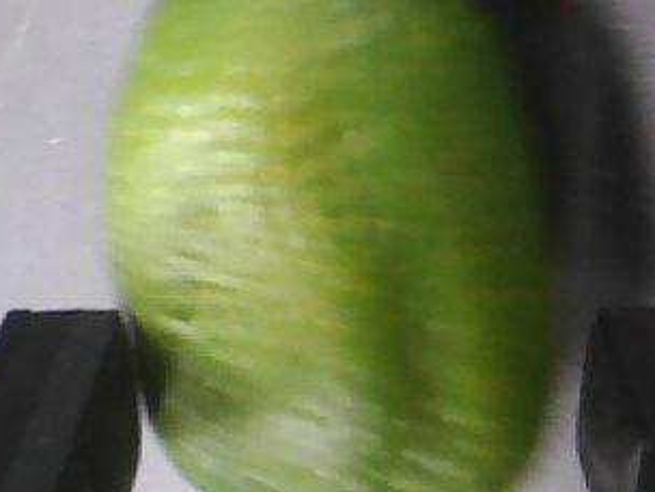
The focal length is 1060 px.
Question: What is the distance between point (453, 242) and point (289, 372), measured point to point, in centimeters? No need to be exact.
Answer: 2 centimeters.

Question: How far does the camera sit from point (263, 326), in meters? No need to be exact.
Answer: 0.11 meters.

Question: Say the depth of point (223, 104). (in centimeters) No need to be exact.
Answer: 11 centimeters.

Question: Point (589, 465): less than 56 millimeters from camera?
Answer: No.

